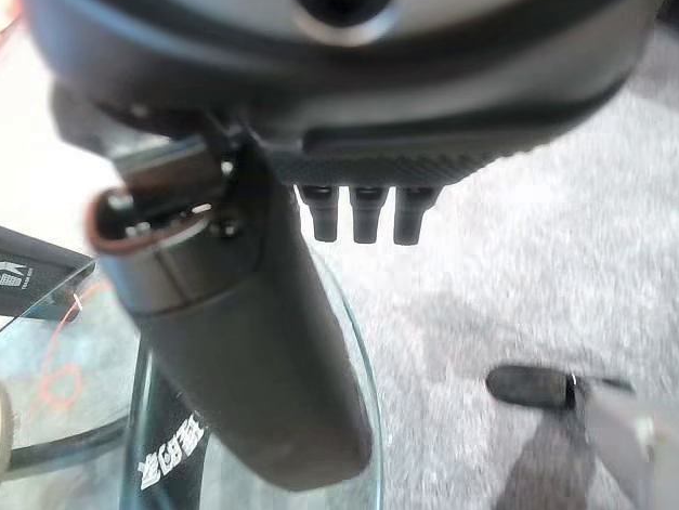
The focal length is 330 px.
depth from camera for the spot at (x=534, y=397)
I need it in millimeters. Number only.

476

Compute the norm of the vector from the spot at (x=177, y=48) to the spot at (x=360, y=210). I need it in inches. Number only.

3.8

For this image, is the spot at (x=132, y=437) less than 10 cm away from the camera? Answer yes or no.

No

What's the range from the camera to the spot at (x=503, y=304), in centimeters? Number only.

55.8

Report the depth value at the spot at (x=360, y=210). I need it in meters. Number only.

0.137

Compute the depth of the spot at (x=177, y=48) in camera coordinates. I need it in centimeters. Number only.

4.7

